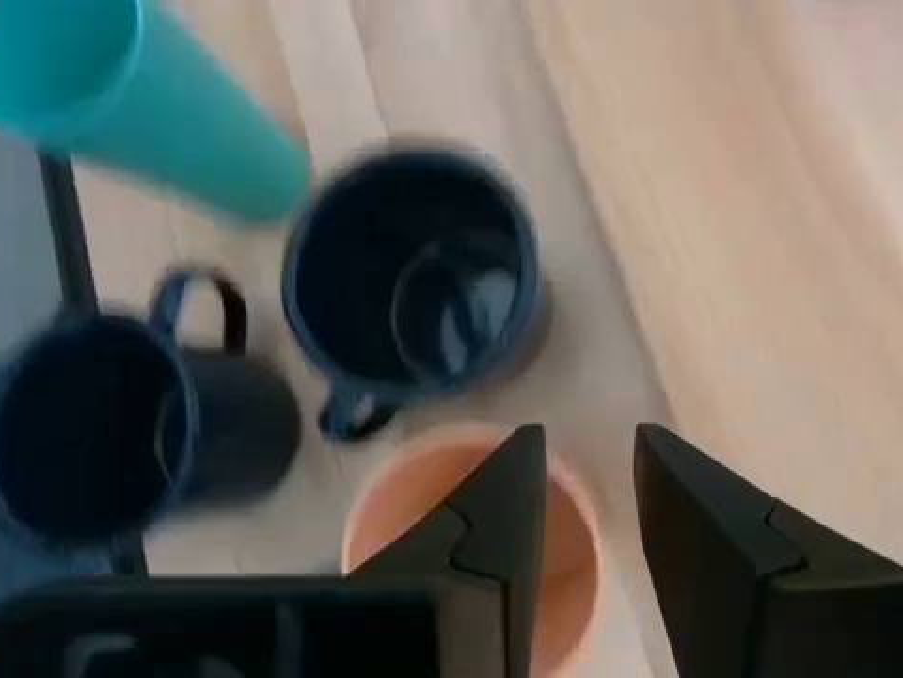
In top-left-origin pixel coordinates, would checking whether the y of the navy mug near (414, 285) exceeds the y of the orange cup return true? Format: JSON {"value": "no"}
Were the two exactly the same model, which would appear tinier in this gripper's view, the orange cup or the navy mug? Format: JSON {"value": "the navy mug"}
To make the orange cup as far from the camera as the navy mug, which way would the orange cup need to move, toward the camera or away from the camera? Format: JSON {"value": "away from the camera"}
